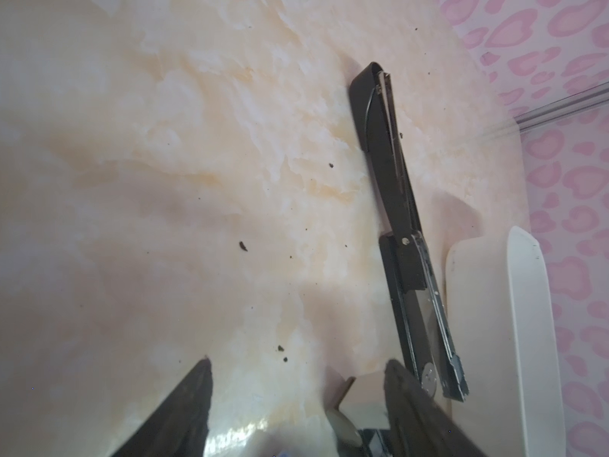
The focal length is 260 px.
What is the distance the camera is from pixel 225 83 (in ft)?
0.508

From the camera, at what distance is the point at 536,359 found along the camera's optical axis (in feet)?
1.096

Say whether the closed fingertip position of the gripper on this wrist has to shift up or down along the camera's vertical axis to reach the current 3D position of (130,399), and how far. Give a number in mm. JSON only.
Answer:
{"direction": "down", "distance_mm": 19}

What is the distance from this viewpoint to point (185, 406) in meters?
0.071

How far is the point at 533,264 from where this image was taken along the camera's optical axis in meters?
0.349

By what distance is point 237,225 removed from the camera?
0.489 feet

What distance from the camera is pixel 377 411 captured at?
0.146m

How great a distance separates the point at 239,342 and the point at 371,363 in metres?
0.122

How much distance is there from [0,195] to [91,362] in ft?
0.226

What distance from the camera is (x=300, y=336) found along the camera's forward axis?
168 mm

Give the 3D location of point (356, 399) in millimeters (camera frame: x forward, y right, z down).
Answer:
(161, 32, 100)

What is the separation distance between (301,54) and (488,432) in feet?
1.156

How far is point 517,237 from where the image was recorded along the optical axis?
0.991 feet

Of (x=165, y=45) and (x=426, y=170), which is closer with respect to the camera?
(x=165, y=45)

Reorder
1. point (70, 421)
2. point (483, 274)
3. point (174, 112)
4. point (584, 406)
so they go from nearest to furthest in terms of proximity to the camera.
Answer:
point (70, 421)
point (174, 112)
point (483, 274)
point (584, 406)

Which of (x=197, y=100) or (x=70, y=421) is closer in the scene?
(x=70, y=421)

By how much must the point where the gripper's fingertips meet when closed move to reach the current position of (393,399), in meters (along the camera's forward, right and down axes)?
(-0.007, 0.034, 0.003)

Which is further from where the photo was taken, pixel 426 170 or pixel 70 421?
pixel 426 170

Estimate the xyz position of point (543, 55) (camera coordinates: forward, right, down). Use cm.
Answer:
(52.6, 47.9, -32.5)

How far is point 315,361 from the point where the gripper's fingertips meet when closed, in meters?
0.087

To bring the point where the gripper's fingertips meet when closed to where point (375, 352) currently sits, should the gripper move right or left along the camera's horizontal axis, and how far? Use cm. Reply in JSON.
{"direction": "right", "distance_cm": 6.3}

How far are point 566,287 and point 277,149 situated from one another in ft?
2.540

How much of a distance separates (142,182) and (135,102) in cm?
3.8

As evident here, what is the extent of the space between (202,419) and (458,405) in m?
0.287

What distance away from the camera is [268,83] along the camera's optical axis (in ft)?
0.579

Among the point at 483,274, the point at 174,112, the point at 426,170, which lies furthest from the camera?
the point at 426,170

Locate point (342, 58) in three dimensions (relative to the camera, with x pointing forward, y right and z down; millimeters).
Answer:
(234, 34, -145)
